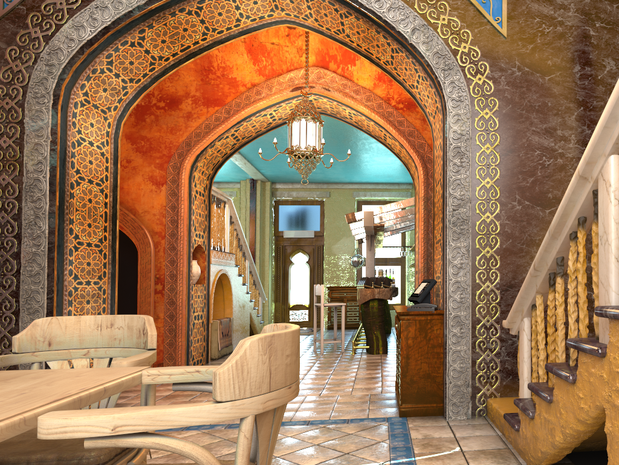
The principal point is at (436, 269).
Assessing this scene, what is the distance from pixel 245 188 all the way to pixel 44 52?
1080cm

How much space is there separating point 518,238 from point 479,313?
2.76 ft

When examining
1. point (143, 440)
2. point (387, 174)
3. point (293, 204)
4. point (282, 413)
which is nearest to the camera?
point (143, 440)

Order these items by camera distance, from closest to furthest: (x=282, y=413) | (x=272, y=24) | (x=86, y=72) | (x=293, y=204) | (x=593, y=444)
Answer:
(x=282, y=413), (x=593, y=444), (x=86, y=72), (x=272, y=24), (x=293, y=204)

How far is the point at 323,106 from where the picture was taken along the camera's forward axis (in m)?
8.78

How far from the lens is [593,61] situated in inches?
208

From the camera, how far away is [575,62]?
5.26 metres

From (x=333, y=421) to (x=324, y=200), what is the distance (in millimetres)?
11732

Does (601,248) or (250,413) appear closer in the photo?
(250,413)

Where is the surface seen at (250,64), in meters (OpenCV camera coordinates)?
(-2.85, -3.13, 7.86)

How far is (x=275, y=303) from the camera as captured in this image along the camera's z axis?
51.4 feet

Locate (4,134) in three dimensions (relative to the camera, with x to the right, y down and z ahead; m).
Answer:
(-3.92, -1.22, 4.67)

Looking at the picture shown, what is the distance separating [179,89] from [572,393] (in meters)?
7.74

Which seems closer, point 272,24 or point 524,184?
point 524,184

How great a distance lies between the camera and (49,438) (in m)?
1.20

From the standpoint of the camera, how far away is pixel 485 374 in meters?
5.07

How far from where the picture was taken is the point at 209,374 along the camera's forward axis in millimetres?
1907

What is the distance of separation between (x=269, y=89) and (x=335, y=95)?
1.01m

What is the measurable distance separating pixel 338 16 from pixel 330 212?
1061 centimetres

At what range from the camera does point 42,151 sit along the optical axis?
461 centimetres

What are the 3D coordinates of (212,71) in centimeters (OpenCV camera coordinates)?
(-343, -303, 787)

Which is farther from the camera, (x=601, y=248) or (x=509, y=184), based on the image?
(x=509, y=184)

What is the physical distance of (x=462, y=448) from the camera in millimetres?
4065
